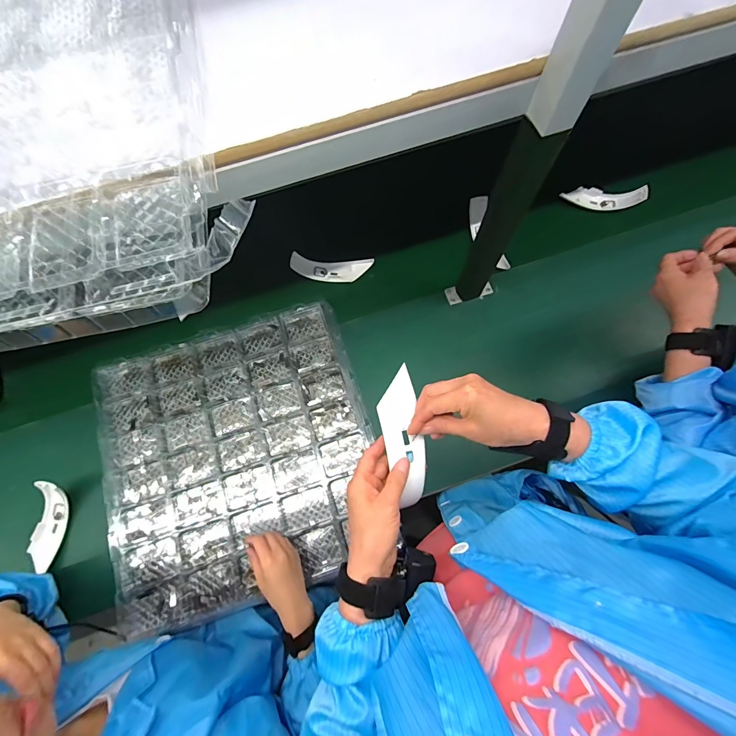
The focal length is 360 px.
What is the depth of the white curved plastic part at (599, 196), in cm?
84.4
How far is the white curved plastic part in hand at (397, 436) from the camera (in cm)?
42.2
